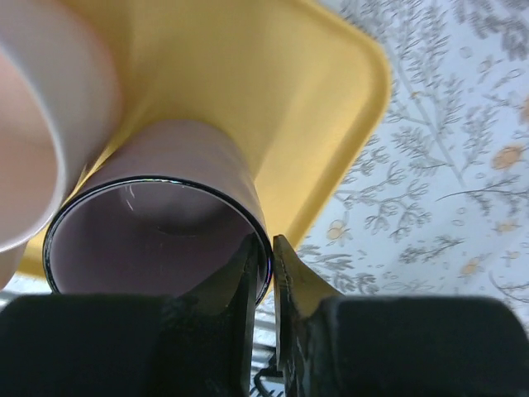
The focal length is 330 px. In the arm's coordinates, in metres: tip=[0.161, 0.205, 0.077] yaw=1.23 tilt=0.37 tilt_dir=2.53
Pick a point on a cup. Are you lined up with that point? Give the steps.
Cup: at (169, 207)
Spot straight below the gripper: (256, 178)
Offset right in the image ≈ -0.052 m
Offset up in the image ≈ -0.008 m
Image right, in the arm's axes = (cos(yaw), sin(yaw)) = (cos(1.23), sin(1.23)) = (0.334, 0.942)
Image up, in the arm's axes = (-sin(yaw), cos(yaw)) = (-0.942, 0.334)
Move = offset right * image right + offset up * image up = -0.052 * (0.334, 0.942) + (-0.008) * (-0.942, 0.334) = (-0.010, -0.052) m
Target = tip + move = (0.161, 0.205) + (-0.010, -0.052) = (0.151, 0.153) m
Distance to move = sqrt((-0.010)^2 + (-0.052)^2) = 0.053 m
Lined up (within 0.02 m)? 0.053 >= 0.02, so no
